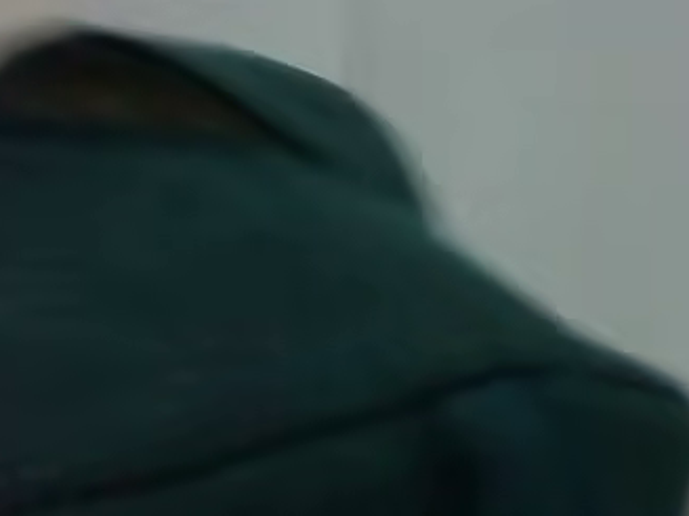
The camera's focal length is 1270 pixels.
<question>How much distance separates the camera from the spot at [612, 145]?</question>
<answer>~455 mm</answer>
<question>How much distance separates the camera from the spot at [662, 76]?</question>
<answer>~429 mm</answer>
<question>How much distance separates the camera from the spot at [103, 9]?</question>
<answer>~783 mm</answer>
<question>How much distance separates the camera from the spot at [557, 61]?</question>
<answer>~467 mm</answer>
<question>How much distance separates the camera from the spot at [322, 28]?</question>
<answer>~591 mm</answer>
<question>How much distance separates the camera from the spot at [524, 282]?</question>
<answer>~511 mm</answer>
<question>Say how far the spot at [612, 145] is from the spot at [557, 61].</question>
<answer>~39 mm</answer>
